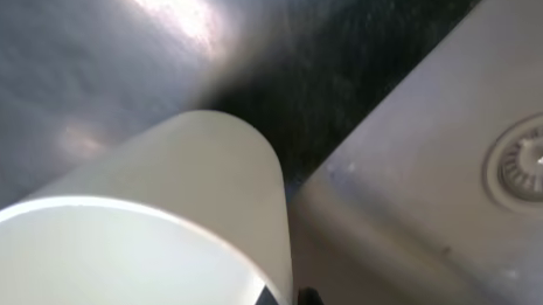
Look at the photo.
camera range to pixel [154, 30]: 6 in
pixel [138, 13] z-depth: 6 in
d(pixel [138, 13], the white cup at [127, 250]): 3 in
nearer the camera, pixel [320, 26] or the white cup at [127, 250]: the white cup at [127, 250]
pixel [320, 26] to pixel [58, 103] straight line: 5 in
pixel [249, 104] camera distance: 6 in
